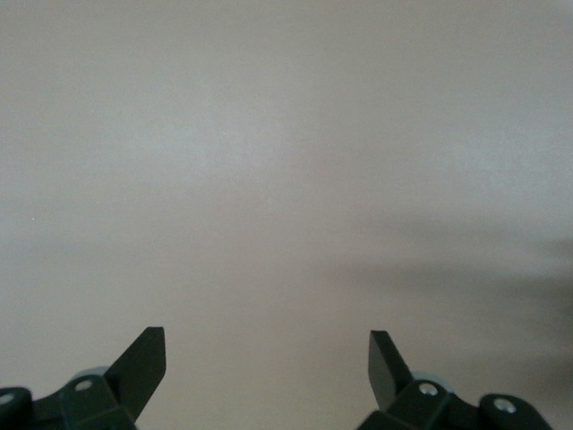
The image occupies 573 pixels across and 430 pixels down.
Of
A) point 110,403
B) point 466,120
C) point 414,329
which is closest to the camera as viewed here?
point 110,403

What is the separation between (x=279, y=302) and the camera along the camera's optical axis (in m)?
0.60

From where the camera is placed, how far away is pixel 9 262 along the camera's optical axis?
627 millimetres

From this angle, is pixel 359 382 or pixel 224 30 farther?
pixel 359 382

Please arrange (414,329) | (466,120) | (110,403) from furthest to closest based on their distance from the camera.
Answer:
(414,329) → (466,120) → (110,403)

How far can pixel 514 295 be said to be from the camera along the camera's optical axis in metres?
0.57

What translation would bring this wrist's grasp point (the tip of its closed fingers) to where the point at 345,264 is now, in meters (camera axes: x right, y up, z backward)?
(0.104, -0.015, -0.420)

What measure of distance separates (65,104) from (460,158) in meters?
0.67

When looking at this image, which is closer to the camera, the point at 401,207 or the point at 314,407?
the point at 401,207

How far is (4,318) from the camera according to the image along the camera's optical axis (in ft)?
2.10

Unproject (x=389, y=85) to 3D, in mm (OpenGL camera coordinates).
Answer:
(159, 212, -550)

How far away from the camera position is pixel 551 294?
0.56 metres

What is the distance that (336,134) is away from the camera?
56.4 centimetres

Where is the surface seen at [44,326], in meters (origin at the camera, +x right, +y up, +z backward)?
(-0.453, -0.199, -0.635)

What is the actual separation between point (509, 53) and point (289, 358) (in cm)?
61.1

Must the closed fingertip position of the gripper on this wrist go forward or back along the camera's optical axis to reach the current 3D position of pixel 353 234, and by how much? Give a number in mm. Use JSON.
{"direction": "forward", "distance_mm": 414}

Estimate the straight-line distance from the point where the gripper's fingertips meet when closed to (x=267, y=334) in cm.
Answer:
46.4

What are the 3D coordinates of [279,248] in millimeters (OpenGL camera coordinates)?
(-16, -50, -589)

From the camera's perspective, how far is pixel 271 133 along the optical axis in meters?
0.57

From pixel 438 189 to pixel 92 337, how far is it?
66.1cm

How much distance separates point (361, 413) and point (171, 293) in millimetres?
396

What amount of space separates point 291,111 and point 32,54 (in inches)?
17.83

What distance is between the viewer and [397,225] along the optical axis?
22.50 inches

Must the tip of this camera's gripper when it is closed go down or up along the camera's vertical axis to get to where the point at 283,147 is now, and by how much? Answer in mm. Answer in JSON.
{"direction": "up", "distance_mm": 180}

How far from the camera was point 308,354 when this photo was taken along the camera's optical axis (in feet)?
1.98

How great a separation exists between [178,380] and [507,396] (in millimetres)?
637

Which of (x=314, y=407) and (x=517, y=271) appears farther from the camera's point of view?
(x=314, y=407)
